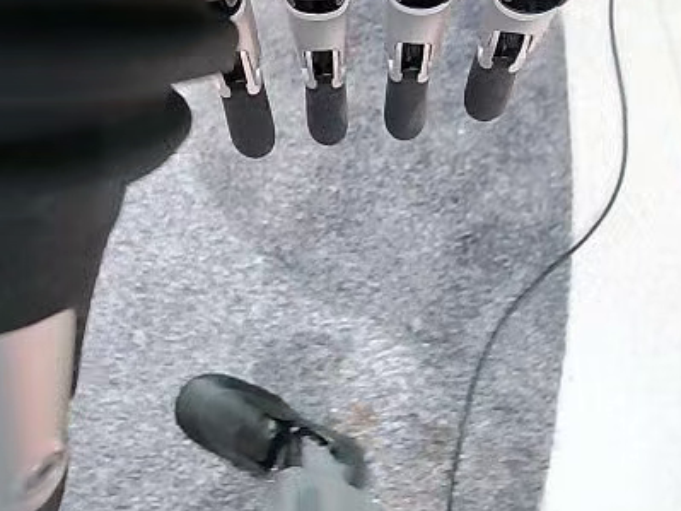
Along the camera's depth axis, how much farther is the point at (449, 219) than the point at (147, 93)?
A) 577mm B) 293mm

A)

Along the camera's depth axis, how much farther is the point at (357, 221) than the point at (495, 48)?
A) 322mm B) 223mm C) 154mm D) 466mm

D)

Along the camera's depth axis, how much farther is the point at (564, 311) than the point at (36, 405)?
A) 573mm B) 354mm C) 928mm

A)

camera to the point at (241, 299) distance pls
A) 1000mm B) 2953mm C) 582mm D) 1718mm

C)

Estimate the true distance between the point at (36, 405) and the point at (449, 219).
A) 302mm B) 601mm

B)

